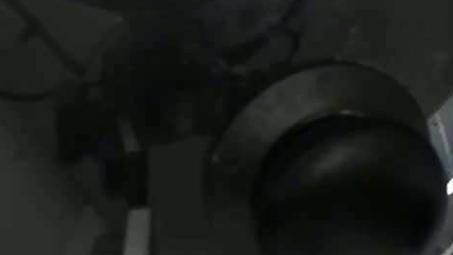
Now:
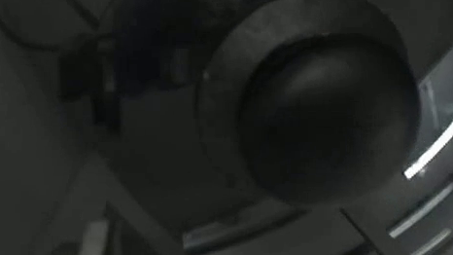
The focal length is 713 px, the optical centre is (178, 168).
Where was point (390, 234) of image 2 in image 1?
out of view
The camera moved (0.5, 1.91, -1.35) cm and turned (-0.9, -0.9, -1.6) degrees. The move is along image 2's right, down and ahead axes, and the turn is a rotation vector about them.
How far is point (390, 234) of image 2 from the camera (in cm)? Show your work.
Same point in image 1: out of view, so can't triangulate
Estimated depth ≈ 30.0 cm
